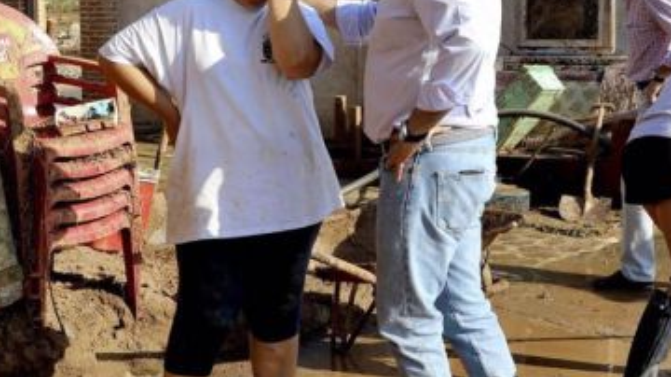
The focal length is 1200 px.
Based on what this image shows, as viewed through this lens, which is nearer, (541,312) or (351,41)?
(351,41)

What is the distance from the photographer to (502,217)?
5543 mm

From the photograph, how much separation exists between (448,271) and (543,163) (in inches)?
192

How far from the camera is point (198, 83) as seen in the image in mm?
3819

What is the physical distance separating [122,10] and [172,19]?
1085cm

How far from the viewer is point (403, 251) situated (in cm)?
367

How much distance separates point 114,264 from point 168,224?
2.21 m

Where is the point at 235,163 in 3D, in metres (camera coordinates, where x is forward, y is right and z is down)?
(3.82, -0.32, -0.08)

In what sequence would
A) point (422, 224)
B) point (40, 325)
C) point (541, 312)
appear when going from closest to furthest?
point (422, 224)
point (40, 325)
point (541, 312)

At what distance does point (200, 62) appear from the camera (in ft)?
12.5

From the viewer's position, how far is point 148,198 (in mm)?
5766

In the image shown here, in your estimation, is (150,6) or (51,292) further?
(150,6)

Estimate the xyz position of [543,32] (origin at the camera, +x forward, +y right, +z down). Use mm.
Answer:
(10699, 1854, -1388)

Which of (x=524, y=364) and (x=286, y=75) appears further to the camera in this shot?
(x=524, y=364)

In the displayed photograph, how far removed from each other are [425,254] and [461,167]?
286 mm

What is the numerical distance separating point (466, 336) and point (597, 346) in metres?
1.88

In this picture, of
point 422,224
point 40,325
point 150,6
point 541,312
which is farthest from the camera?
point 150,6

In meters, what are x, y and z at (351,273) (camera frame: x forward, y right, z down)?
(5.19, 0.07, 0.36)

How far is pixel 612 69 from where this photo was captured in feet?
31.4

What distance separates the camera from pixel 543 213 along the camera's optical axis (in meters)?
8.36

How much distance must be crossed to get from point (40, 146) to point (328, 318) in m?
1.75

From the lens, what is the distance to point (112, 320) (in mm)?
5376

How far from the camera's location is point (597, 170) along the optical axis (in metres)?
8.48
